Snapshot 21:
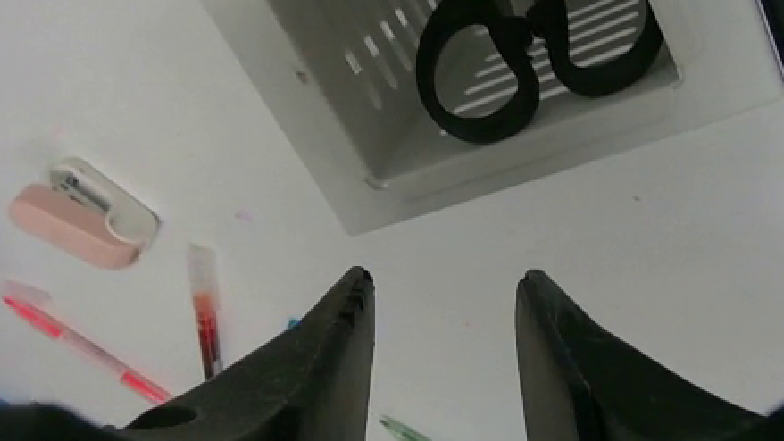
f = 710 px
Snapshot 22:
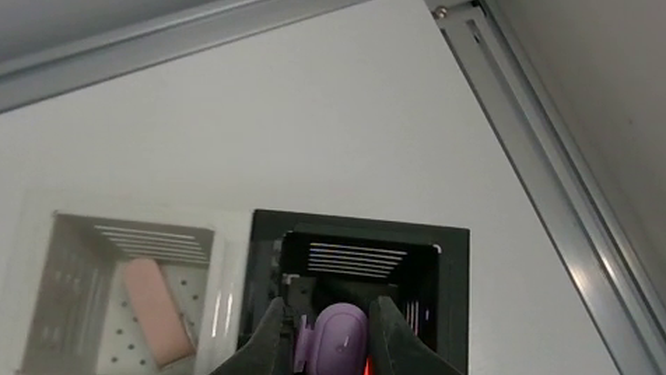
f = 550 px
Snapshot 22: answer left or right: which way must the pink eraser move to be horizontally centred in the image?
right
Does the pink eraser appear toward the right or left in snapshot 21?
left
